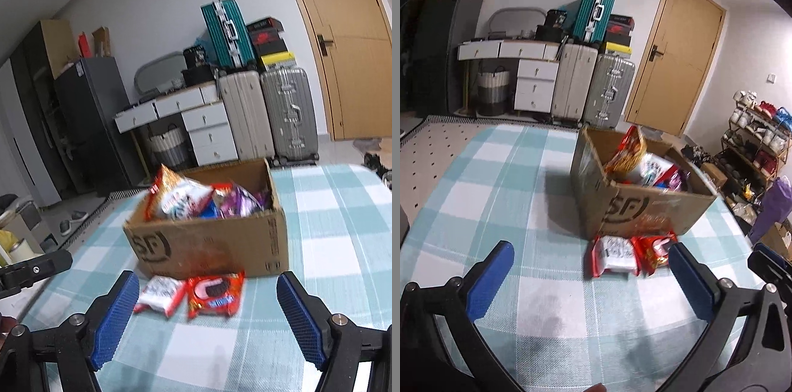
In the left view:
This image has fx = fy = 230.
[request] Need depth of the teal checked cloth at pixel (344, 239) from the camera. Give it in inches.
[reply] 11.9in
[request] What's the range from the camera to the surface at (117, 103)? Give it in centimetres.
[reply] 234.0cm
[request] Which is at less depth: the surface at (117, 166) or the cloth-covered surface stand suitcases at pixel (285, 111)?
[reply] the cloth-covered surface stand suitcases at pixel (285, 111)
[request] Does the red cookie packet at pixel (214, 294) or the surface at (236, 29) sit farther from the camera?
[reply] the surface at (236, 29)
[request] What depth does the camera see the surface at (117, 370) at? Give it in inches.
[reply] 8.7in
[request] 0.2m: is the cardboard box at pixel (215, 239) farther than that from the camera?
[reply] yes
